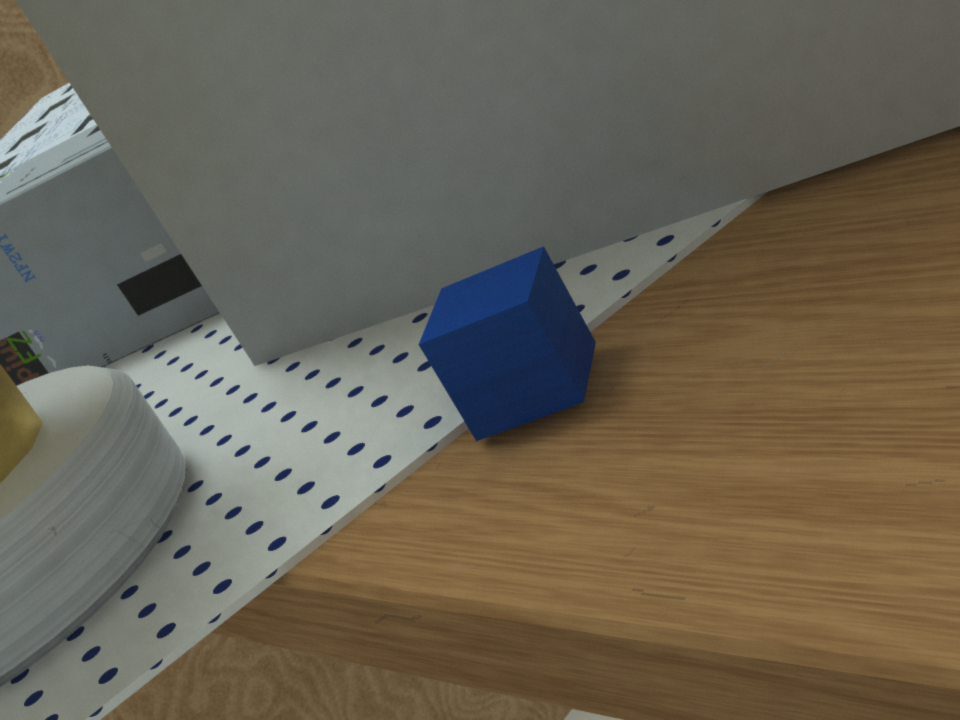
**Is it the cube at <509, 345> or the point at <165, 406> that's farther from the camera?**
The point at <165, 406>.

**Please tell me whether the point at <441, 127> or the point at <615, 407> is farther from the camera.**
The point at <441, 127>.

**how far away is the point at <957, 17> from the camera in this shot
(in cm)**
Roughly 35.8 centimetres.

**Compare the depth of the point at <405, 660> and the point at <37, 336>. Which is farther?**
The point at <37, 336>.

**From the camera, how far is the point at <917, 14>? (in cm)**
Roughly 36.1 centimetres.

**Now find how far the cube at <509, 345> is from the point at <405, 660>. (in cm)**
Roughly 7.5 centimetres.

